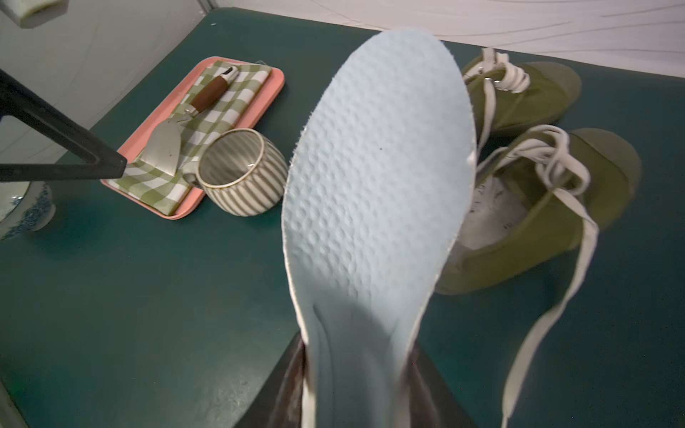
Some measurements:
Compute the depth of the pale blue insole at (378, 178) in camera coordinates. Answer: 81 millimetres.
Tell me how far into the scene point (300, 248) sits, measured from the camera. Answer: 80 millimetres.
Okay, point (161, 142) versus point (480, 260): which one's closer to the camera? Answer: Point (480, 260).
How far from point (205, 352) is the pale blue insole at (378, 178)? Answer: 309 millimetres.
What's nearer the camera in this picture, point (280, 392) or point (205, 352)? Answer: Point (280, 392).
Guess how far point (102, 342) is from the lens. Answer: 301 millimetres.
